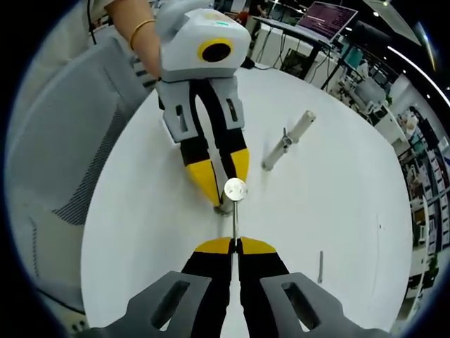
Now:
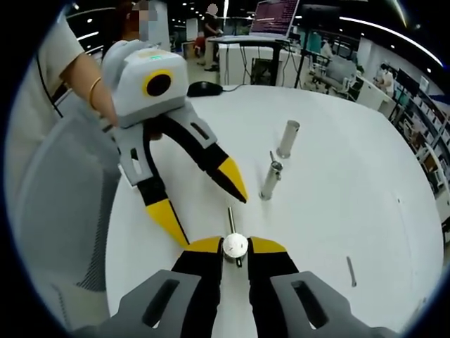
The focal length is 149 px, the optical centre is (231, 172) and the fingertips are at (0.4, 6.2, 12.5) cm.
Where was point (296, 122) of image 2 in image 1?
[313, 115]
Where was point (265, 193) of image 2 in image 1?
[267, 164]
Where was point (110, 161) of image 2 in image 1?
[129, 100]
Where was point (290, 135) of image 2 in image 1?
[304, 123]
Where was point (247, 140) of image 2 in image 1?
[265, 115]
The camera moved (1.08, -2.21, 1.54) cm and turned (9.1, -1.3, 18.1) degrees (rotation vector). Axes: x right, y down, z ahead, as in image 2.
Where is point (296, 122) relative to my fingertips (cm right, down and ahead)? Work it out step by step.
Match in image 1: (313, 115)
Lens distortion: too large to triangulate
Estimated depth ≈ 19.7 cm
Right of the camera ≈ 9.5 cm
Down from the camera ≈ -7.3 cm
Offset = (right, down, depth) - fingertips = (9.5, -7.3, 19.7) - (0.4, 6.2, 12.5) = (9.1, -13.5, 7.2) cm
Is that point where the fingertips would close? no
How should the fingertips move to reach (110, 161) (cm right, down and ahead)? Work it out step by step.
Match in image 1: (129, 100)
Lens distortion: noticeable, but triangulation still works here
With the camera's turn undone = (129, 100) rotated by (-9.1, 1.3, -18.1) degrees = (126, 160)
Shift in x = 126 - 110 = 16 px
Pixels from centre = 126 - 231 = -105 px
Depth = (focal length × move right - pixels from centre × move ahead) / shift = (149 × 1.08 - (-105) × 1.54) / 16 = (160.92 - (-161.7)) / 16 = 322.62 / 16 = 20.2 cm
Right of the camera ≈ -22.0 cm
Down from the camera ≈ -1.9 cm
Offset = (right, down, depth) - fingertips = (-22.0, -1.9, 20.2) - (0.4, 6.2, 12.5) = (-22.4, -8.1, 7.7) cm
Is that point where the fingertips would close? no
